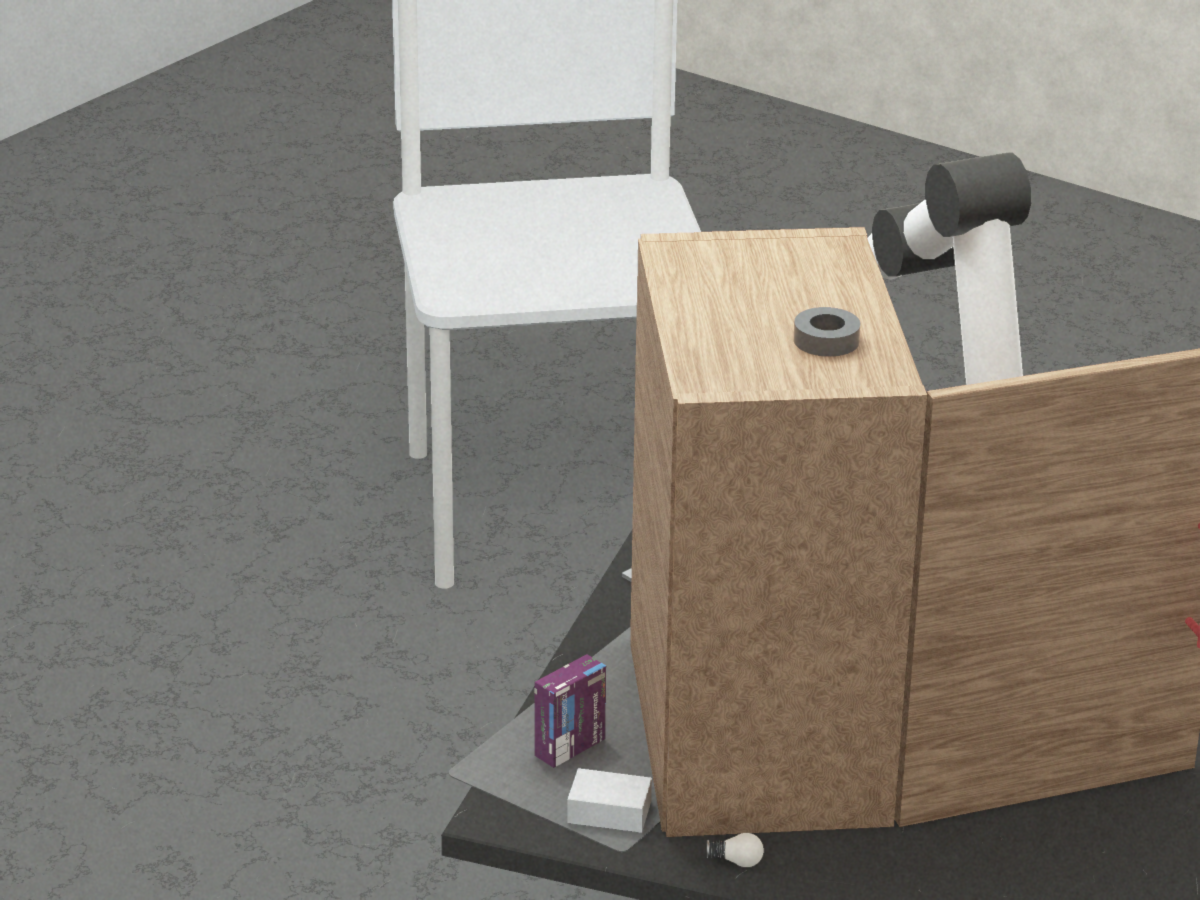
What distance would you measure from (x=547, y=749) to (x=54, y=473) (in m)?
1.905

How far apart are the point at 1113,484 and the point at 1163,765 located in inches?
13.77

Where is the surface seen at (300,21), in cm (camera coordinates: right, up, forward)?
(-63.6, 91.1, 617.9)

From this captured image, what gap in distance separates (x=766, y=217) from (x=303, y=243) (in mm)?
854

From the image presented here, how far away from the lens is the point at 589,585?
14.100 ft

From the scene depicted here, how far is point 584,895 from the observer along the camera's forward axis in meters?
3.678

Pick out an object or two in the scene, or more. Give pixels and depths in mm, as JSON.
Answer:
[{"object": "box", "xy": [570, 710], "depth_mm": 2838}]

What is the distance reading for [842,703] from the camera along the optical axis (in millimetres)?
2702

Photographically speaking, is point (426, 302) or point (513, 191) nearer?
point (426, 302)

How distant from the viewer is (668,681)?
8.802 ft

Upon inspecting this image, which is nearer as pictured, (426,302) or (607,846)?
(607,846)

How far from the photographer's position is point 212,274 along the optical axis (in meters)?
5.156

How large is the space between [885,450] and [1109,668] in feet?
1.203

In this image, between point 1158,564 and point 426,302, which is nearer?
point 1158,564

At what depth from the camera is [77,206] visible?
212.16 inches

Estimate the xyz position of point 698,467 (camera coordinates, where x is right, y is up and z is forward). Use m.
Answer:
(0.087, -0.015, 2.559)

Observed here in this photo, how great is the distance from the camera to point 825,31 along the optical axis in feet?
18.766

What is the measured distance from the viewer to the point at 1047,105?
5.483 m
